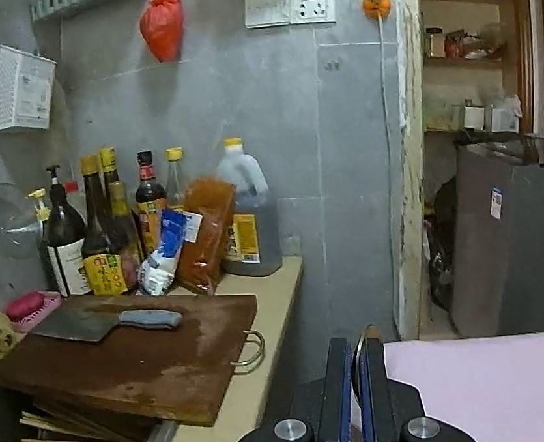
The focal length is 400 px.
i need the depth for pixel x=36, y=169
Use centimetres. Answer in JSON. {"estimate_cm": 72.6}
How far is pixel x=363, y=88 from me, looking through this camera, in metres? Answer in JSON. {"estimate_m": 0.711}
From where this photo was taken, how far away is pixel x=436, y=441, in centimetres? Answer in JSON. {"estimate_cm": 6.7}
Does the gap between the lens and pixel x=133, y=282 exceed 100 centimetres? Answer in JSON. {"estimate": false}
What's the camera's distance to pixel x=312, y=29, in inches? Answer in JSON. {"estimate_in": 27.2}
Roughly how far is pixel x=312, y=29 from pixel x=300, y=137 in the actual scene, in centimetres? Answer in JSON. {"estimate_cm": 21.2}
